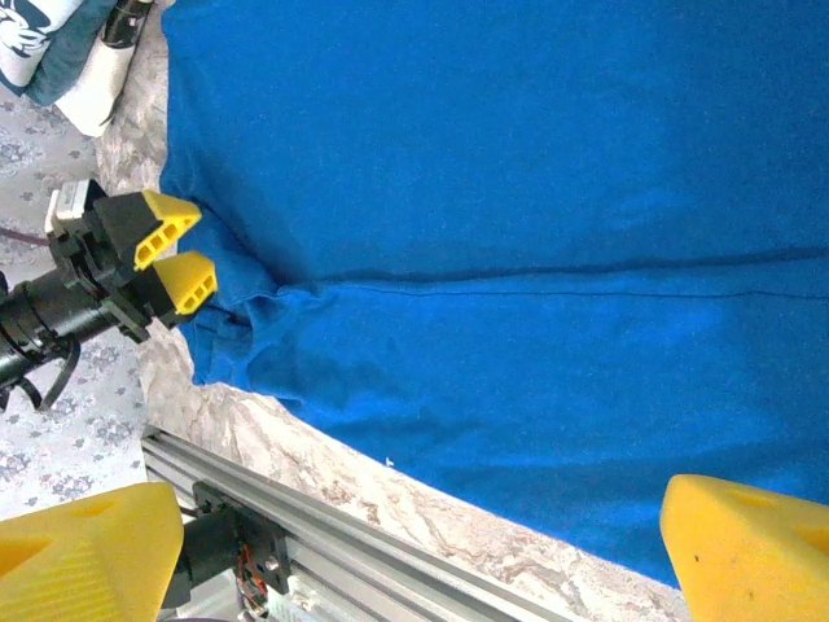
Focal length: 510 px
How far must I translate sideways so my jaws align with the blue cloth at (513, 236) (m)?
right: 0.046 m
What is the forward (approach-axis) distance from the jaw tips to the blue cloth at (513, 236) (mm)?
165 mm
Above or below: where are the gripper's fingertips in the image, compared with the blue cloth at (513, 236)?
below
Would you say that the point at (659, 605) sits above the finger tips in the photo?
no
